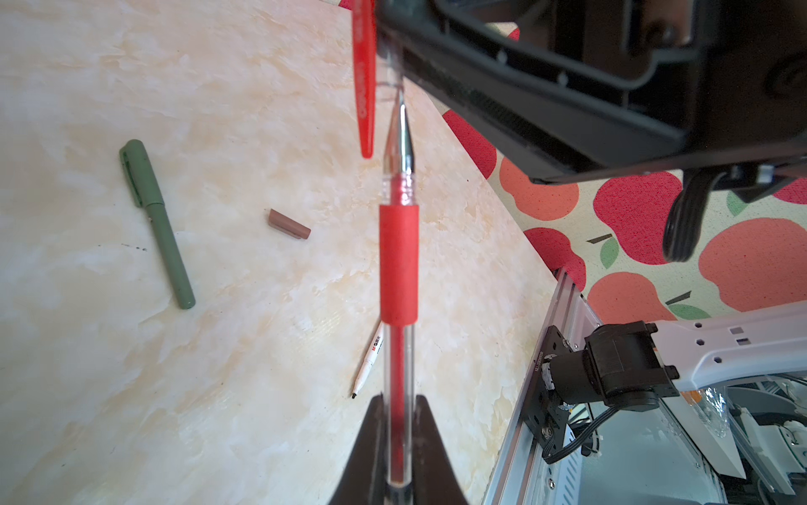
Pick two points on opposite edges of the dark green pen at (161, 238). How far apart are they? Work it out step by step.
Physical size ≈ 13.7 cm
Edges: (128, 141), (186, 308)
Size in the image = sqrt((186 - 128)^2 + (308 - 141)^2) = 177 px
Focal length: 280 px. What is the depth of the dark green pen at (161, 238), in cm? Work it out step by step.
Distance from the camera = focal length * physical size / size in the image = 280 * 13.7 / 177 = 21.7 cm
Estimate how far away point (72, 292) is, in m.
0.178
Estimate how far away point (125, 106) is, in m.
0.247
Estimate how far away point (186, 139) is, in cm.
26.6
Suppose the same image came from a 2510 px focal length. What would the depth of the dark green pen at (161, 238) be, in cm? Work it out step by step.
Distance from the camera = focal length * physical size / size in the image = 2510 * 13.7 / 177 = 194.3 cm
